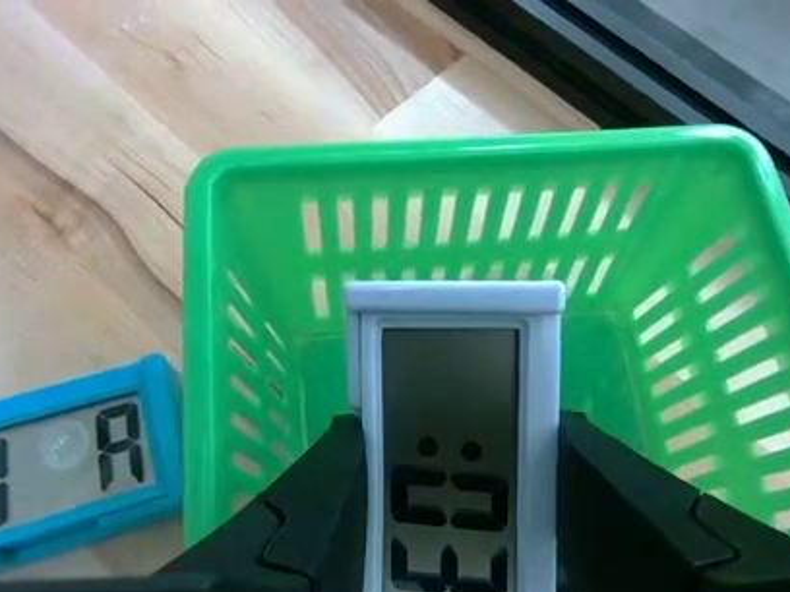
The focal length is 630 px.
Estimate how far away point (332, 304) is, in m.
0.15
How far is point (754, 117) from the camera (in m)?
0.18
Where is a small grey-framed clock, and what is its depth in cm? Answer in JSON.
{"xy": [455, 474], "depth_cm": 10.4}
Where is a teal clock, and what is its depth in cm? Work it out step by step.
Pixel: (18, 474)
Edge pixels: (4, 399), (45, 552)
Span in pixels = sqrt((45 - 4)**2 + (552 - 399)**2) = 158 px
True span ~ 3.5 cm
Depth = focal length * true span / span in pixels = 630 * 3.5 / 158 = 14.0 cm
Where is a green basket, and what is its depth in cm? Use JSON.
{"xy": [647, 252], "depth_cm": 14.3}
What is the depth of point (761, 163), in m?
0.12
